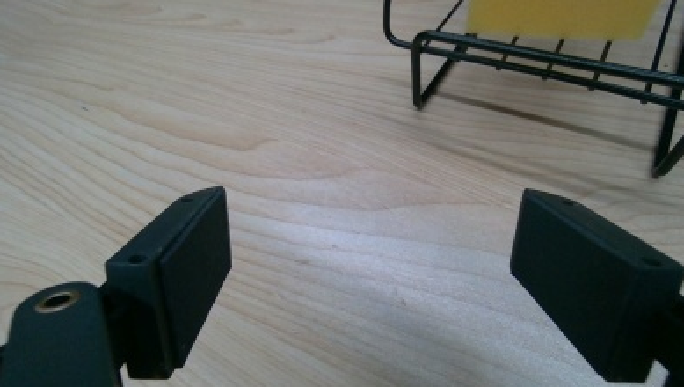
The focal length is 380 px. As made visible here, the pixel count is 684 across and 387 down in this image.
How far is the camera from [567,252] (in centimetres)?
7.9

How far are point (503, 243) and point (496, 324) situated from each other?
32mm

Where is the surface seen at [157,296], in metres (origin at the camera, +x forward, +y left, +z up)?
(0.065, 0.032, -0.018)

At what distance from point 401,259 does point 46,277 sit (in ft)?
0.520

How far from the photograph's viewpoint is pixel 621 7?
146 mm

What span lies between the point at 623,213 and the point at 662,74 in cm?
5.2

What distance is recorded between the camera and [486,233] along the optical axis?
0.152 meters

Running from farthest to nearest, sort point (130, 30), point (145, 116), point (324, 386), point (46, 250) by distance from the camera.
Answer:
point (130, 30) > point (145, 116) > point (46, 250) > point (324, 386)

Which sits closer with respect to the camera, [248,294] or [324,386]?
[324,386]

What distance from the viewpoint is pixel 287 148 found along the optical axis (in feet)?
0.645

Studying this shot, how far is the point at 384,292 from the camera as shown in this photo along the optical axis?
0.143m

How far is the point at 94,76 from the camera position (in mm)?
271

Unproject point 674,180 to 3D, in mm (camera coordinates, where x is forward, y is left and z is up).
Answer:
(154, -134, 5)

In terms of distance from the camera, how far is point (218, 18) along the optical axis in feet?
0.968

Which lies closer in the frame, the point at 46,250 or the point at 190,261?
the point at 190,261

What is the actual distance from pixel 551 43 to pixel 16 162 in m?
0.323

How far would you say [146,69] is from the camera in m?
0.266

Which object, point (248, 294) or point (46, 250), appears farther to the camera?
point (46, 250)

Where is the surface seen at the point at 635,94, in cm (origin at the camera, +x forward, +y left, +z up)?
(13.6, -10.5, 3.6)

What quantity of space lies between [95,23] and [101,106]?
0.129 m

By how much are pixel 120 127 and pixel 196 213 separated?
0.184 m

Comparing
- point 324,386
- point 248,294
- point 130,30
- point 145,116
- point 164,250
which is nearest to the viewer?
point 164,250

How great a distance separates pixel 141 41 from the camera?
0.292 meters
